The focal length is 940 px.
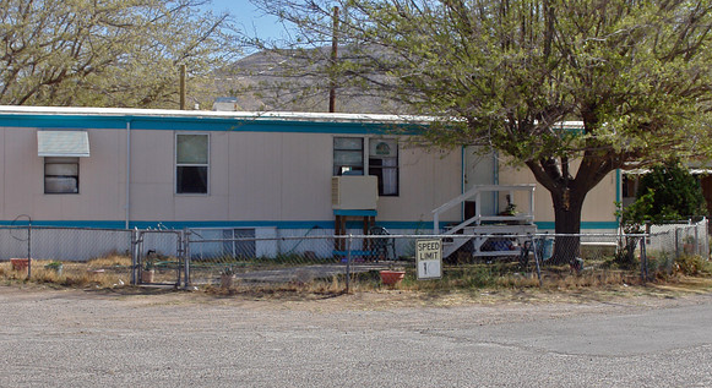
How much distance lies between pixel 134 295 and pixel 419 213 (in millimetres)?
8041

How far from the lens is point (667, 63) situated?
14.8 m

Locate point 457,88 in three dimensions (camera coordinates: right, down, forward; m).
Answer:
(1.64, -1.71, 15.21)

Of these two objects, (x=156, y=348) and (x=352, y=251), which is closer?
(x=156, y=348)

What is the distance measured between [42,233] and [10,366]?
10307 millimetres

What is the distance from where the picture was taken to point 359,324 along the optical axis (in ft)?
37.1

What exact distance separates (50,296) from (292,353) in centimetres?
564

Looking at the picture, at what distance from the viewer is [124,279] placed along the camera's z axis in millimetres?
15103

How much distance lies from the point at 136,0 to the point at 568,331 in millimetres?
21754

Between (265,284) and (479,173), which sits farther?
(479,173)

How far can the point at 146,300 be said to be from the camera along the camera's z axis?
43.0 feet

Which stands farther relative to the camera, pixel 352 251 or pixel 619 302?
pixel 352 251

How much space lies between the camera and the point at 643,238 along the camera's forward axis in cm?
1630

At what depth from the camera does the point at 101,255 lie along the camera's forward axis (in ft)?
60.2

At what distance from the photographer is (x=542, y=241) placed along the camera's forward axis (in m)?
19.5

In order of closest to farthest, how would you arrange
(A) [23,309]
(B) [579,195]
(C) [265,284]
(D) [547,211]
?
(A) [23,309] < (C) [265,284] < (B) [579,195] < (D) [547,211]

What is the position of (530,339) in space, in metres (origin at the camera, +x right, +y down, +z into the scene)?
(1.90, 1.60, 10.35)

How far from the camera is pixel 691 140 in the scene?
52.2ft

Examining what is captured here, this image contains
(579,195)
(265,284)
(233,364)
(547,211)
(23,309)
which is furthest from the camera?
(547,211)

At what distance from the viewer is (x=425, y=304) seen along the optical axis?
43.4ft

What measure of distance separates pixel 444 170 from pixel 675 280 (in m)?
5.55

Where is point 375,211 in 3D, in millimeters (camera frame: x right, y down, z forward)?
(392, 349, 19177)

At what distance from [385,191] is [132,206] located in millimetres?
5276
